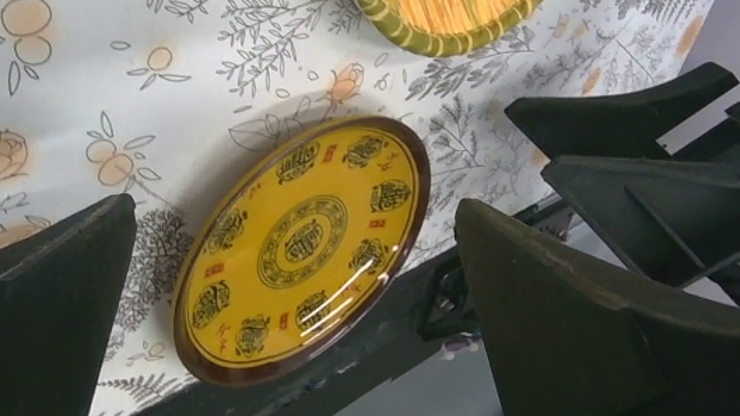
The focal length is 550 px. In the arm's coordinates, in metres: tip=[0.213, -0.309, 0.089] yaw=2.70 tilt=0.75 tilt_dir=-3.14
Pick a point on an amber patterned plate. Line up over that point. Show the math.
Amber patterned plate: at (302, 248)
Spot straight below the gripper: (172, 112)
Gap right in the image ≈ 0.056 m
Gap up in the image ≈ -0.096 m
Image right, in the arm's axes = (cos(yaw), sin(yaw)) = (cos(2.70), sin(2.70)) = (-0.904, 0.427)
Image up, in the arm's axes = (-sin(yaw), cos(yaw)) = (-0.427, -0.904)
Move = gap right × image right + gap up × image up = 0.056 × (-0.904, 0.427) + (-0.096) × (-0.427, -0.904) = (-0.010, 0.111) m
Target = tip + move = (0.213, -0.309) + (-0.010, 0.111) = (0.203, -0.198) m
Length of the move = √((-0.010)² + 0.111²) = 0.111 m
Lined up already (within 0.02 m)? 0.111 ≥ 0.02, so no
